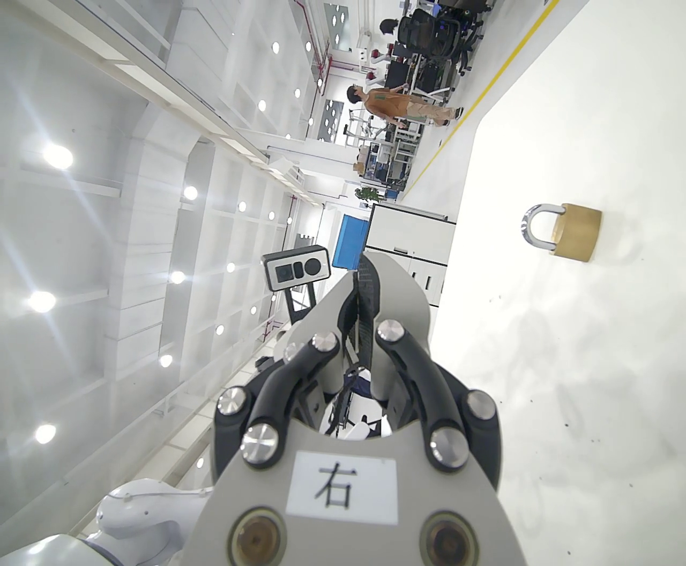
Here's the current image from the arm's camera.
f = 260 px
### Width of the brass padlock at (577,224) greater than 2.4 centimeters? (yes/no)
yes

